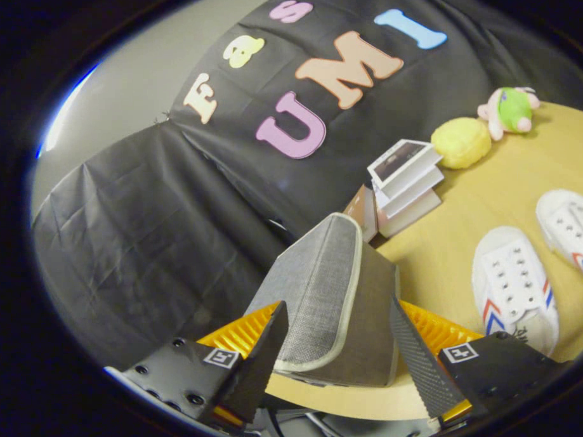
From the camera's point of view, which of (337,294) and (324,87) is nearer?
(337,294)

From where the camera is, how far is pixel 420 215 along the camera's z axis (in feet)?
1.276

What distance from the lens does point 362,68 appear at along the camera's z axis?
56.9 centimetres

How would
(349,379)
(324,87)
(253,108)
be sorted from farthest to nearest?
(253,108)
(324,87)
(349,379)

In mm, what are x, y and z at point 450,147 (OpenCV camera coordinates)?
(338, -190, 335)

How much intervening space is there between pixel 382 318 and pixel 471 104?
87.0 centimetres

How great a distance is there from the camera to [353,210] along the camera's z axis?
0.595 meters

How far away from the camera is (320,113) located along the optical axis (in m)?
0.770

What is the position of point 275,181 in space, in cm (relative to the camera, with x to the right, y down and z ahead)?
(-9.0, -21.8, 105.5)

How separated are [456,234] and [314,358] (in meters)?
0.313

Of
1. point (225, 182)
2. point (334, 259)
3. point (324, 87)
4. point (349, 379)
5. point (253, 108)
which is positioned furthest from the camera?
point (225, 182)

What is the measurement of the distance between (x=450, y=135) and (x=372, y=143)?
446 mm

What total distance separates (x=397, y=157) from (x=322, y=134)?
0.449 metres

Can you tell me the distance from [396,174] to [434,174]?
0.084 m

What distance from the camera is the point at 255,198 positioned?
1.120m

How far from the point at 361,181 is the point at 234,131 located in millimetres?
719

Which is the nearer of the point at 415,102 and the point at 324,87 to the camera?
the point at 415,102

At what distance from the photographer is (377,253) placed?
0.322m

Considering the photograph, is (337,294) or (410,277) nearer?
(337,294)

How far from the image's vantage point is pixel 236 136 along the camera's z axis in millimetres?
1004

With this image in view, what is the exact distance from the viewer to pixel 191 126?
1.072 meters

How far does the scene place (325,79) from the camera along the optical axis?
0.660 meters

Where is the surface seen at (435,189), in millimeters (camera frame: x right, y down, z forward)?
(332, -82, 399)
